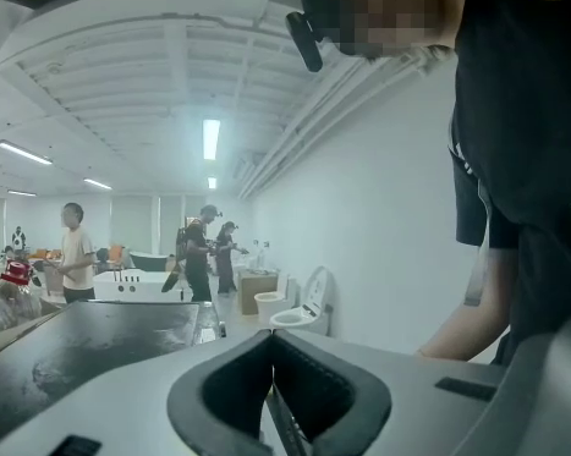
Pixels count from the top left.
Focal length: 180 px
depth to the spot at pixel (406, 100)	1.181m
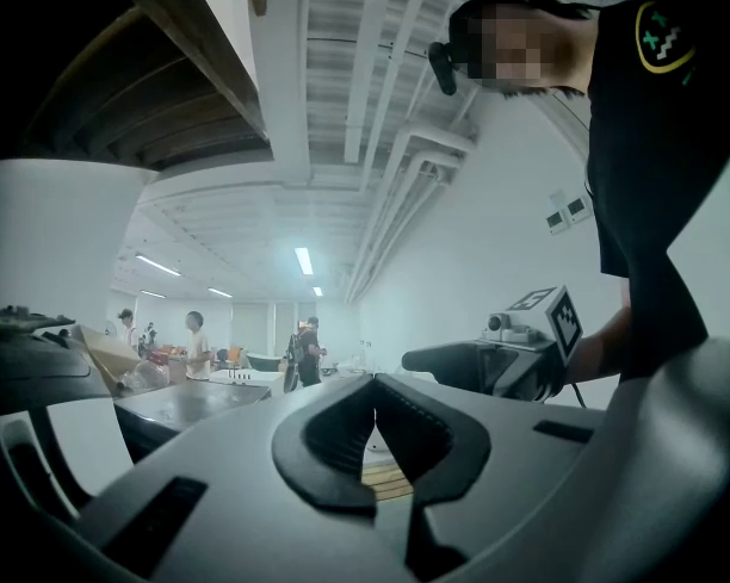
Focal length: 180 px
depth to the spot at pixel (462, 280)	1.262m
